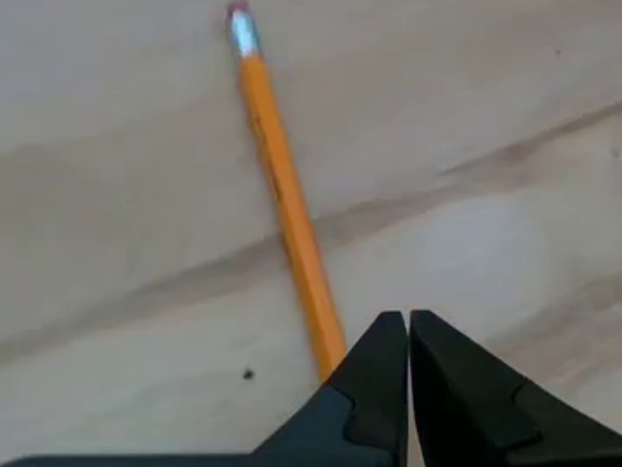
Of point (543,123) and the pencil seen at (281,181), nearest the camera position is the pencil seen at (281,181).
Between point (66,402) and point (426,240), the greater distance from the camera belongs to point (426,240).
In this photo, of point (68,298) and point (598,224), the more distant one is point (598,224).
For point (87,390) versus point (147,107), the deeper object is point (147,107).
The vector from point (66,402) to the pencil seen at (281,181) has a length of 7.1 cm.
Measured point to point, point (598,224) and point (426,240) are 5.5 cm apart.
